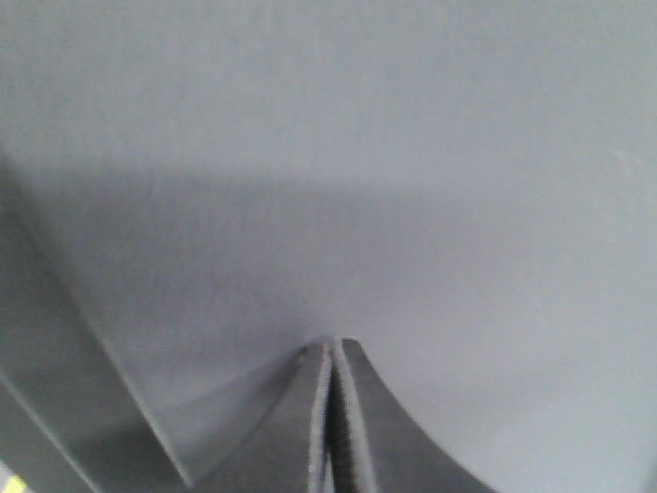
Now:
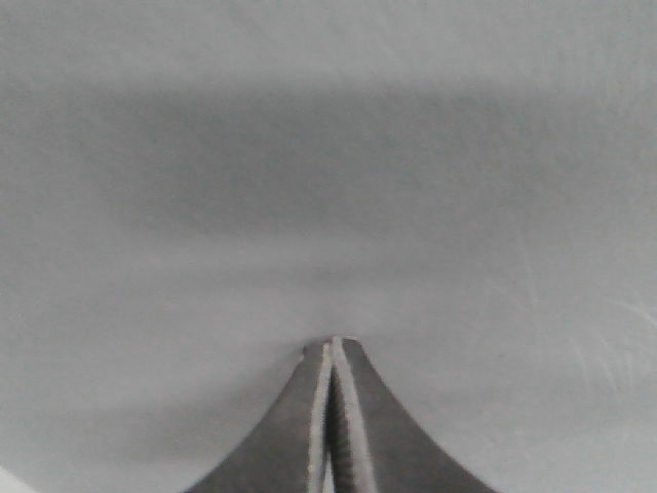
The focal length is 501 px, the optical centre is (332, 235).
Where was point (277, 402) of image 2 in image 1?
on the gripper
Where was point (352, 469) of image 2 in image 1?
on the gripper
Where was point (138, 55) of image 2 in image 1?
out of view
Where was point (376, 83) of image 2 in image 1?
out of view
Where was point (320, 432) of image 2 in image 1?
on the gripper
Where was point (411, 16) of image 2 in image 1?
out of view
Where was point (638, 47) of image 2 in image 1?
out of view
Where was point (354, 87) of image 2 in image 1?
out of view
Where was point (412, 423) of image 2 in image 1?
on the gripper
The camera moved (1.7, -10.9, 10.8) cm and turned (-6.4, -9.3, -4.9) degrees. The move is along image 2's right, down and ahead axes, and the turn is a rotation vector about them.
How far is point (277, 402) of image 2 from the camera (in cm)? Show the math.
In image 1: it moves with the camera, so can't triangulate
Estimated depth ≈ 8.6 cm
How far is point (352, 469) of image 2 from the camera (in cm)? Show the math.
In image 1: it moves with the camera, so can't triangulate
Estimated depth ≈ 6.8 cm
